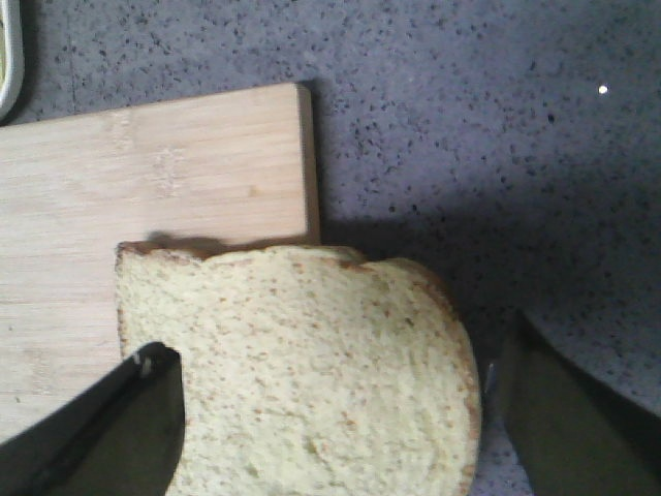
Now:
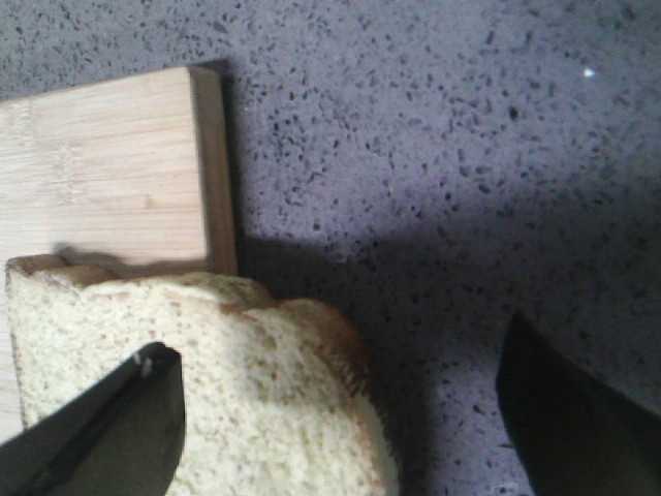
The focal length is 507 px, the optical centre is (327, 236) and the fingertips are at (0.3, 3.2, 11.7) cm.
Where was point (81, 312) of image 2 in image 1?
[200, 280]
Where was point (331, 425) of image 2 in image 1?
[435, 346]
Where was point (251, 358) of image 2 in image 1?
[367, 300]
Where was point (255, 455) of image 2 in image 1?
[367, 380]
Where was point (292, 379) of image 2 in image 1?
[403, 313]
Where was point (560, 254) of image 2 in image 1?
[588, 217]
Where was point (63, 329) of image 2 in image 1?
[179, 297]
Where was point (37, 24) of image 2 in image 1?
[124, 48]
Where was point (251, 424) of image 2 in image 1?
[364, 355]
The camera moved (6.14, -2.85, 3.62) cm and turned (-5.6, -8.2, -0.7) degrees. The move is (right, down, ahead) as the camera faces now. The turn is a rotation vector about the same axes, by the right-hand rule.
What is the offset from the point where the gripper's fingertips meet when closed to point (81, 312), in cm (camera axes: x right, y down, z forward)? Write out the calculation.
In image 1: (200, 280)
Lens distortion: small
With the camera's turn undone = (200, 280) rotated by (5.6, 8.2, 0.7) degrees = (275, 229)
Disparity in x = 275 - 81 = 194 px
Pixels from centre = 275 - 327 = -52 px
Depth = (focal length * move right - pixels from centre * move ahead) / disparity = (507 * 6.14 - (-52) * 3.62) / 194 = (3112.98 - (-188.24)) / 194 = 3301.22 / 194 = 17.0 cm
Right of the camera = (x - centre x) * depth / focal length = (81 - 327) * 17.0 / 507 = -8.2 cm
Down from the camera = (y - centre y) * depth / focal length = (312 - 236) * 17.0 / 507 = 2.5 cm
From the fingertips = (right, down, depth) - fingertips = (-8.2, 2.5, 17.0) - (0.3, 3.2, 11.7) = (-8.5, -0.7, 5.3) cm
Is that point where the fingertips would close? no
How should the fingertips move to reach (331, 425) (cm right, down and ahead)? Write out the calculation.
In image 1: (435, 346)
Lens distortion: small
With the camera's turn undone = (435, 346) rotated by (5.6, 8.2, 0.7) degrees = (510, 300)
Disparity in x = 510 - 331 = 179 px
Pixels from centre = 510 - 327 = 183 px
Depth = (focal length * move right - pixels from centre * move ahead) / disparity = (507 * 6.14 - 183 * 3.62) / 179 = (3112.98 - 662.46) / 179 = 2450.52 / 179 = 13.7 cm
Right of the camera = (x - centre x) * depth / focal length = (331 - 327) * 13.7 / 507 = 0.1 cm
Down from the camera = (y - centre y) * depth / focal length = (425 - 236) * 13.7 / 507 = 5.1 cm
From the fingertips = (right, down, depth) - fingertips = (0.1, 5.1, 13.7) - (0.3, 3.2, 11.7) = (-0.2, 1.9, 2.0) cm
Is that point where the fingertips would close? no
